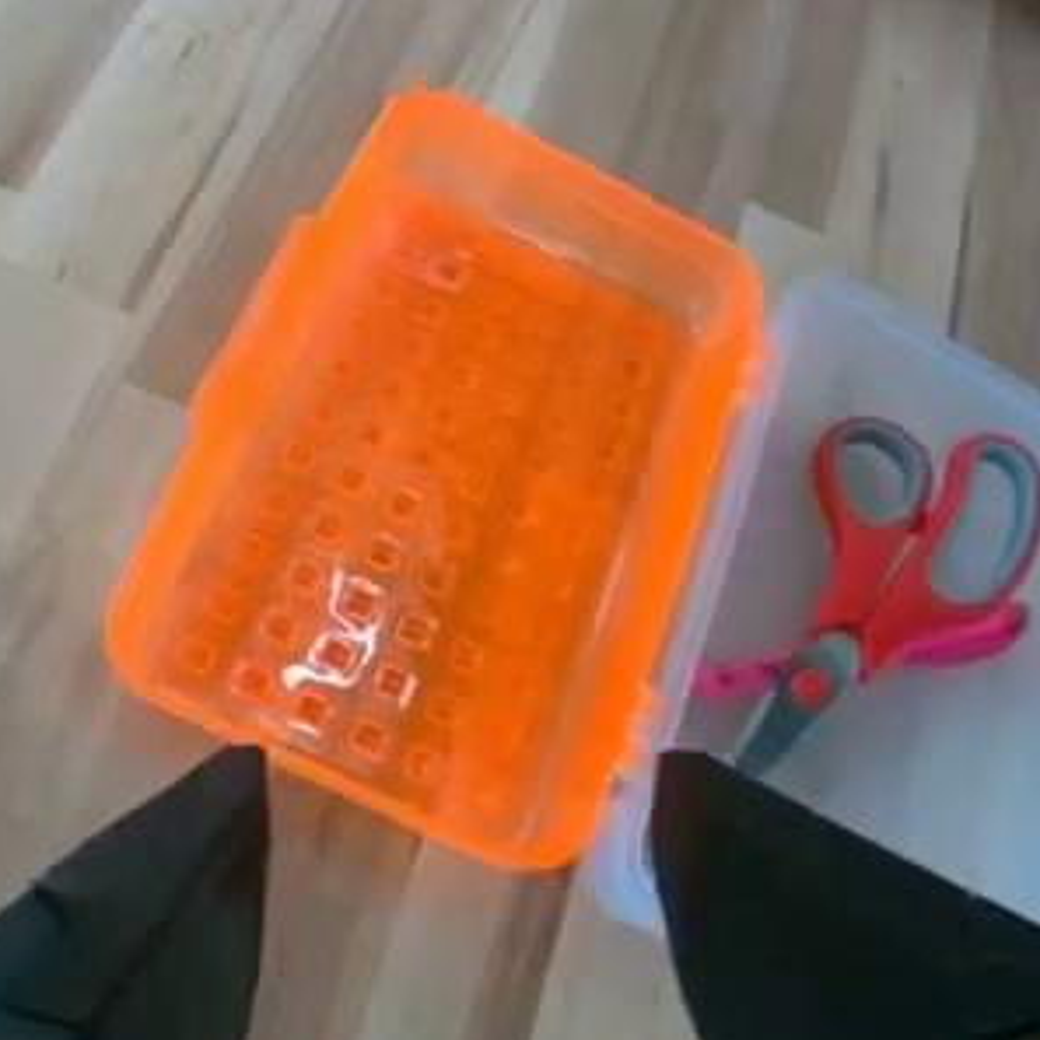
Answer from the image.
Prompt: Of the left or right border of the picture, which does the red-handled scissors sit nearer to?
Response: right

Prompt: Assuming x increases rightward, does the red-handled scissors have a larger x-coordinate than the image's centre pixel?
Response: yes

